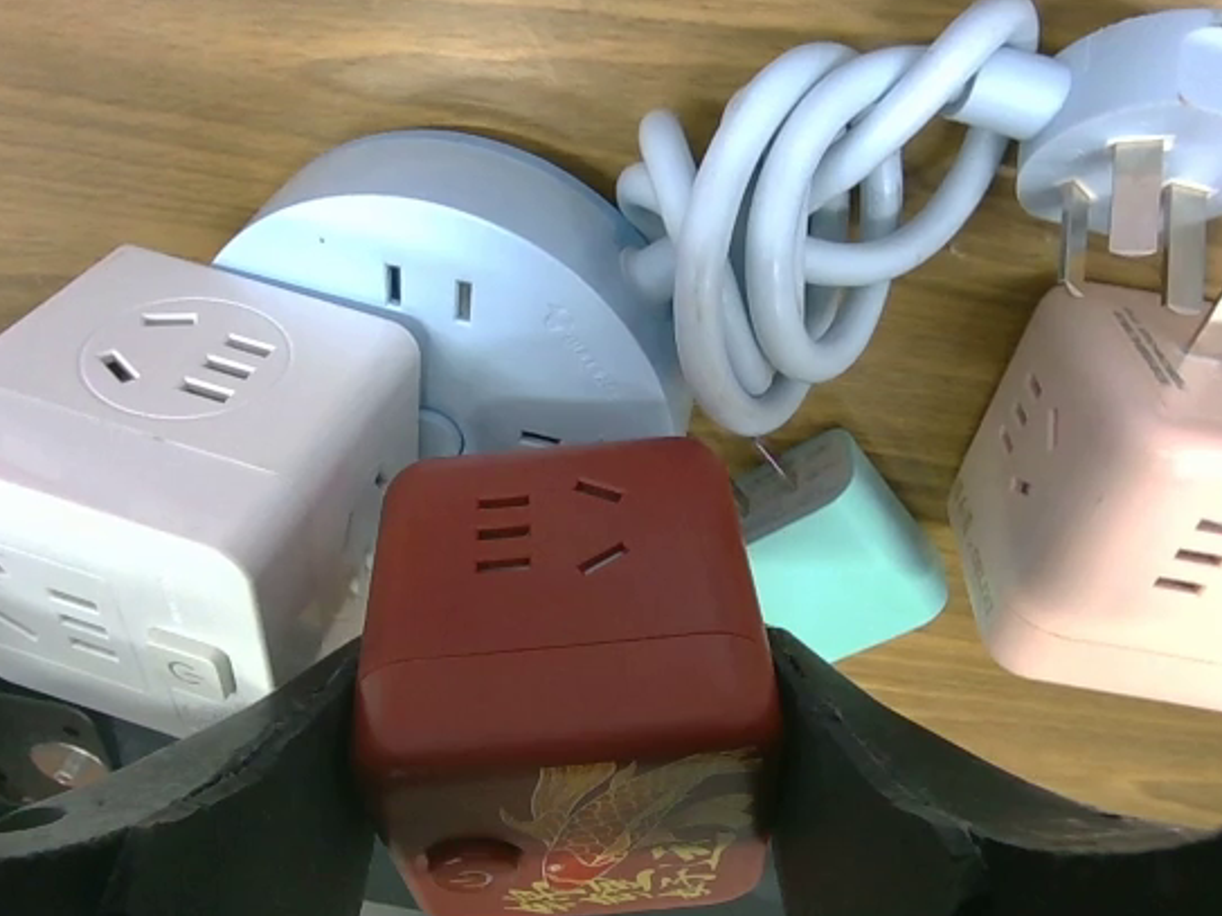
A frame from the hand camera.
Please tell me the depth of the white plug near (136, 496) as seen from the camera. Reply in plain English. From the lens, the white plug near (136, 496) is about 11.8 cm away.
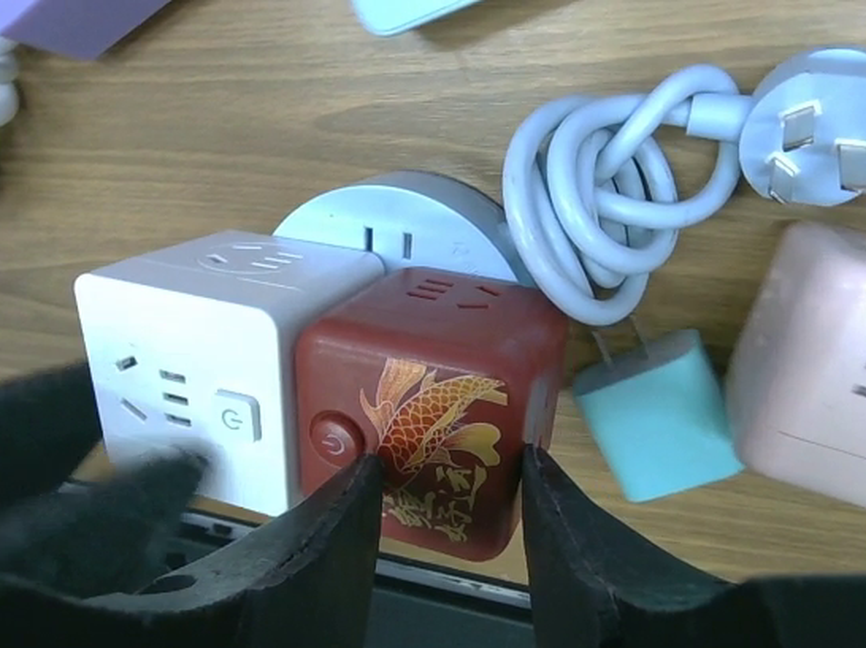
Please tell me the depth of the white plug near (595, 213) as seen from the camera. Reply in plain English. From the lens, the white plug near (595, 213) is about 15.7 cm away.
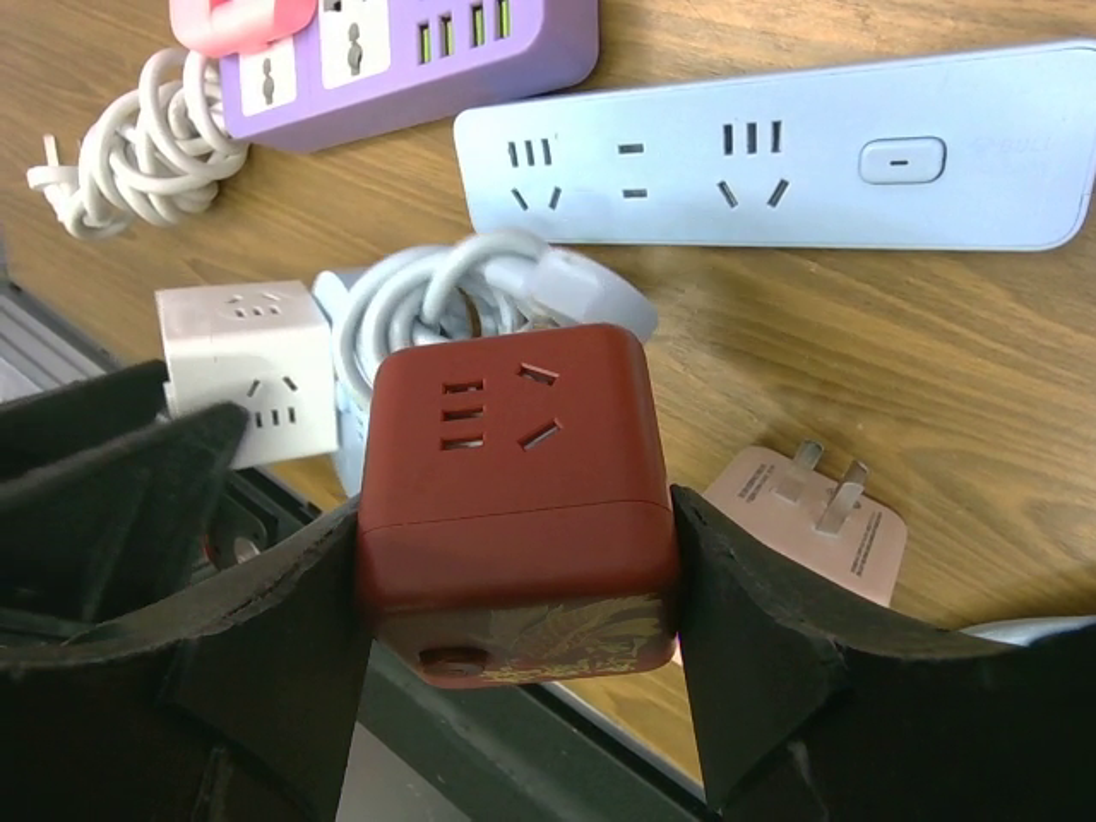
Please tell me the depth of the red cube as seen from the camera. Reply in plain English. From the lens, the red cube is about 11.0 cm away.
